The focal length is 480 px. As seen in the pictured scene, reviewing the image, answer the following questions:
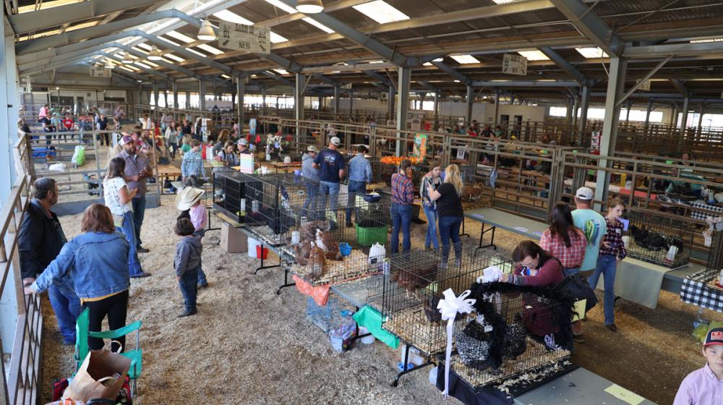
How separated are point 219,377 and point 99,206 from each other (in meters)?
1.99

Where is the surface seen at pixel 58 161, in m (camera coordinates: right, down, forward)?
(-11.61, -1.56, 18.27)

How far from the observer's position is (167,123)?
72.7 ft

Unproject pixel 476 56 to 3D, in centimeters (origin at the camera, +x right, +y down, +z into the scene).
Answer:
(395, -499, 1636)

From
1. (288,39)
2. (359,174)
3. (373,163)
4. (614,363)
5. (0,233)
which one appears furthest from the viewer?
(288,39)

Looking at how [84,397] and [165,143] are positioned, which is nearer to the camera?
[84,397]

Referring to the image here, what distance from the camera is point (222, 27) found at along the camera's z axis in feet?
33.7

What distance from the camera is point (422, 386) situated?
15.1 feet

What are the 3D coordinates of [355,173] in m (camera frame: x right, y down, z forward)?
(-0.12, -0.57, 9.45)

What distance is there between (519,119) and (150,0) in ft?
69.6

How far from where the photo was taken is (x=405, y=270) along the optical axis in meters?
4.63

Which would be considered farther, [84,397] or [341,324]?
[341,324]

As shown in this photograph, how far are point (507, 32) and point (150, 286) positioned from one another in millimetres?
9095

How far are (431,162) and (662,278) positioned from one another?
7.36 meters

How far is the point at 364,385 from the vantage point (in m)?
4.62

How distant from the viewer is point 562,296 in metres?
3.72

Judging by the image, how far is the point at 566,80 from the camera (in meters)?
18.7

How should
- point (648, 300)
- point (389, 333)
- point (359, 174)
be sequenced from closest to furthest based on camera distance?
point (389, 333) < point (648, 300) < point (359, 174)

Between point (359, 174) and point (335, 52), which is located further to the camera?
point (335, 52)

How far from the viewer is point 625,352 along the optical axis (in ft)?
17.9

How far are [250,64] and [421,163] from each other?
43.4 feet

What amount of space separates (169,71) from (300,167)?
87.4 ft

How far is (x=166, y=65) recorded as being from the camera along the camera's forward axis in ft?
94.1
